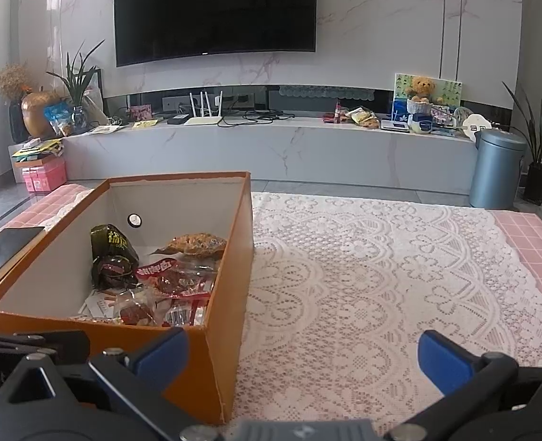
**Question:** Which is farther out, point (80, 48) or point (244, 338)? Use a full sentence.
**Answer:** Ranking point (80, 48) and point (244, 338) by depth, the farther comes out as point (80, 48).

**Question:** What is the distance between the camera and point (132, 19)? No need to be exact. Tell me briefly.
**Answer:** Point (132, 19) lies at roughly 1.8m from the camera.

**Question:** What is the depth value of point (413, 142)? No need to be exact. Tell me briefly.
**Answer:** In this image, the depth of point (413, 142) is roughly 1.7m.

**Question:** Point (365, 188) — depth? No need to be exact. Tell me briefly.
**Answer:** The camera's distance to point (365, 188) comes out to 1.8m.

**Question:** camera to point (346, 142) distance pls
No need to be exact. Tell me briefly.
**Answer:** Point (346, 142) appears at a camera distance of 1.8m.

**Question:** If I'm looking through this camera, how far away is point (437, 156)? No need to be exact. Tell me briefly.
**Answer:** Looking through the camera, point (437, 156) is about 1.7m away.

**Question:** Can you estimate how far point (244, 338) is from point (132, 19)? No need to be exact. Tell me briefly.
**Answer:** From point (132, 19) to point (244, 338) it is 2.1m.

